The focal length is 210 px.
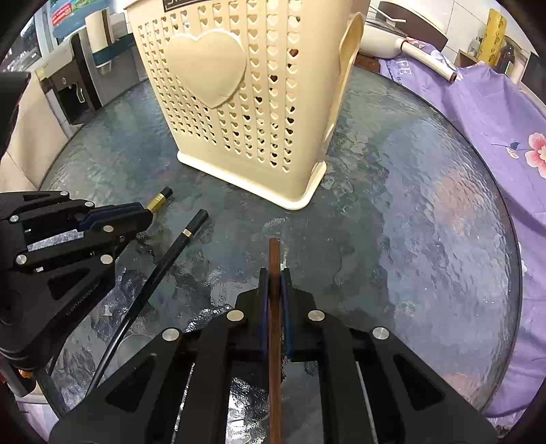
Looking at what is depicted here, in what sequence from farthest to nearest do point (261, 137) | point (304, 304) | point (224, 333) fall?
point (261, 137) → point (304, 304) → point (224, 333)

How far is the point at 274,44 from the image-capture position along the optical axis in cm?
6.2

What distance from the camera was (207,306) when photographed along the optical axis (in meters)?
0.123

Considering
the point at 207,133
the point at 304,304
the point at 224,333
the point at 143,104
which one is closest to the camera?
the point at 224,333

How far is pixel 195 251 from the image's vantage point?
0.465 ft

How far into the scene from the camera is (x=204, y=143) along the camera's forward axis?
14.8 centimetres

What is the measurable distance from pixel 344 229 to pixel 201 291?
112 mm

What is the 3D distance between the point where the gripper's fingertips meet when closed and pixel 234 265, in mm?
29

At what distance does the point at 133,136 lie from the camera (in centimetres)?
21.7

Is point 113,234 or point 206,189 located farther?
point 206,189

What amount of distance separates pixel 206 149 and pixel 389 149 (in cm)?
19.6

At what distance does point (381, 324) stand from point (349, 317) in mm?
25

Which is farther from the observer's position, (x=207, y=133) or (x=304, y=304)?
(x=207, y=133)

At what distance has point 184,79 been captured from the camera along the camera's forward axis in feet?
0.318

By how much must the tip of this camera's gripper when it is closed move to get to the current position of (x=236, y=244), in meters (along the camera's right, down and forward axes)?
(-0.026, -0.020, 0.016)

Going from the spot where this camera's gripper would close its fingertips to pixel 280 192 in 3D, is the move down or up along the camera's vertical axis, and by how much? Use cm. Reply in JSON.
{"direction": "up", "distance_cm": 5.7}

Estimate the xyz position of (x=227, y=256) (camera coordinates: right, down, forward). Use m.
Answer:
(-0.031, 0.025, 0.141)

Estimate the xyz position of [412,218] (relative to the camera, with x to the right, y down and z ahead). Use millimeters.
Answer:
(127, -2, 159)

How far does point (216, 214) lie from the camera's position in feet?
0.517

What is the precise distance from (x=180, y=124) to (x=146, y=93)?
0.269 metres

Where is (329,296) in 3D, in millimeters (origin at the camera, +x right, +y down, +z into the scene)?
(37, 49, 128)

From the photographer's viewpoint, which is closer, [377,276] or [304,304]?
[304,304]

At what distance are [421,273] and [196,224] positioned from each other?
0.179 metres

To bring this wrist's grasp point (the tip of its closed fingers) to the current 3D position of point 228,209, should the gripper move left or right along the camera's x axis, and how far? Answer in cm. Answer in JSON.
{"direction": "left", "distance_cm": 3.5}

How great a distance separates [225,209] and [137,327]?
113 millimetres

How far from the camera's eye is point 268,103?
0.091 metres

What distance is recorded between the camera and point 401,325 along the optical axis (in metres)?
0.115
